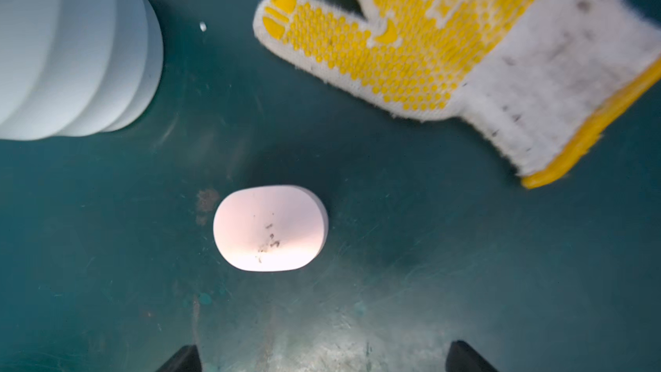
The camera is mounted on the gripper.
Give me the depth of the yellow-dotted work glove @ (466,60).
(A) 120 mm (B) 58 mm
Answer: (A) 120 mm
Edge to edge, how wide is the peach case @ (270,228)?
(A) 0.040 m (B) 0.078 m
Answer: (A) 0.040 m
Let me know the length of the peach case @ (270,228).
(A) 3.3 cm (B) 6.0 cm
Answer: (B) 6.0 cm
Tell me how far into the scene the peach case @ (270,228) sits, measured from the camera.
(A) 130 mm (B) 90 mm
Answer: (A) 130 mm
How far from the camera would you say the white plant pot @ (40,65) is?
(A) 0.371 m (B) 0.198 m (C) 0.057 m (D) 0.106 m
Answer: (D) 0.106 m
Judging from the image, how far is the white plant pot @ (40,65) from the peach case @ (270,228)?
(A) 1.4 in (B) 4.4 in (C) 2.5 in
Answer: (B) 4.4 in
